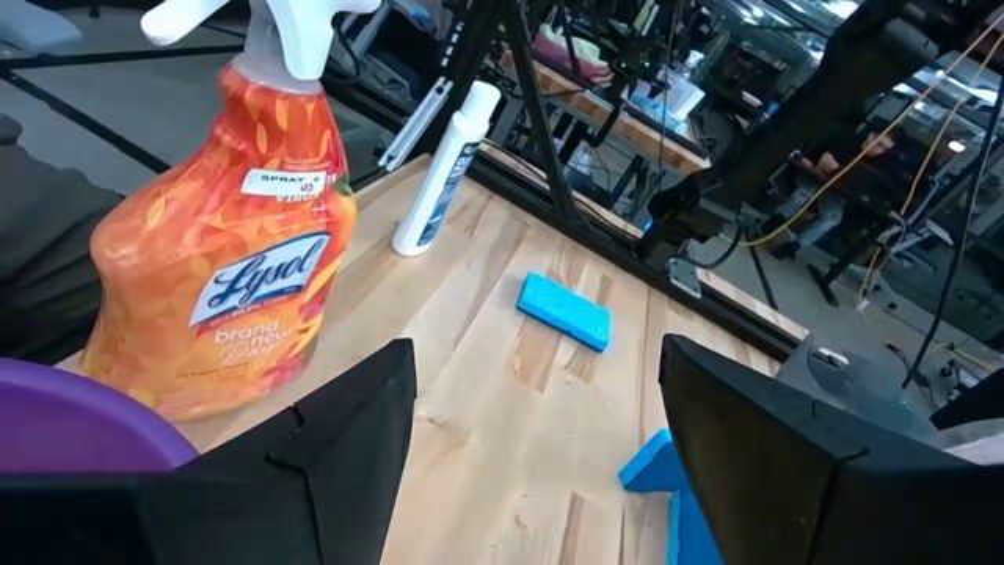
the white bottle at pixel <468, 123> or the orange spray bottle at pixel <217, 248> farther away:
the white bottle
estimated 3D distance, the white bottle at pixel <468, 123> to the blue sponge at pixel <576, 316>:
22.9 cm
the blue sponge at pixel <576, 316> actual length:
10.5 cm
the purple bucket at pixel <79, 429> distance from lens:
15.0 cm
